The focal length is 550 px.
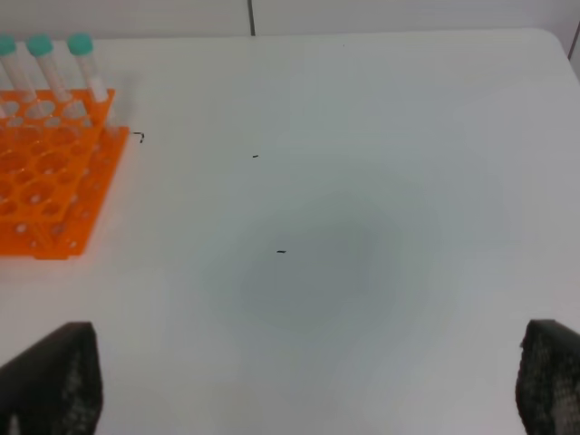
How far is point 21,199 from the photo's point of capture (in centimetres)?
45.4

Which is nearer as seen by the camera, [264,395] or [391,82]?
[264,395]

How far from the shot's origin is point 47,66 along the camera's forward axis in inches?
20.21

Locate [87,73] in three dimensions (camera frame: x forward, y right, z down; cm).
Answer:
(52.1, -19.1, -13.5)

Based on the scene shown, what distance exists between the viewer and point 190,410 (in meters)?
0.382

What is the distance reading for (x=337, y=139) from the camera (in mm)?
567

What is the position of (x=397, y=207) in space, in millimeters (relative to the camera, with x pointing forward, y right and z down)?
(500, 95, -10)

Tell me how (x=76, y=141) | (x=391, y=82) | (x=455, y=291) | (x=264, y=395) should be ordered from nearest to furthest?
(x=264, y=395)
(x=455, y=291)
(x=76, y=141)
(x=391, y=82)

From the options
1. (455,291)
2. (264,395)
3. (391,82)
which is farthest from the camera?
(391,82)

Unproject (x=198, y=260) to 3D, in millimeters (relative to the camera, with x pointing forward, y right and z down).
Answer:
(468, -79, 36)

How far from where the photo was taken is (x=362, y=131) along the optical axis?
0.572 meters

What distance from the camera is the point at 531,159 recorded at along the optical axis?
0.537m

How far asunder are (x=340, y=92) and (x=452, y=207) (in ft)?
0.654

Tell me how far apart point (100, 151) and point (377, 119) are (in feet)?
0.928

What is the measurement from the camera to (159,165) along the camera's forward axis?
1.800 feet

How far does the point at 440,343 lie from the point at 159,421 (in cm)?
20.7

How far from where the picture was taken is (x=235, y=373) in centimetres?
39.8

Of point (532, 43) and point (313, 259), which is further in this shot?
point (532, 43)

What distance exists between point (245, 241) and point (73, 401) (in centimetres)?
37.8

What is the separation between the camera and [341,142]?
562mm

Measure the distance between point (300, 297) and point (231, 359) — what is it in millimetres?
73

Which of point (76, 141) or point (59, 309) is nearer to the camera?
point (59, 309)

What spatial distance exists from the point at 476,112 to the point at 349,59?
16.6cm
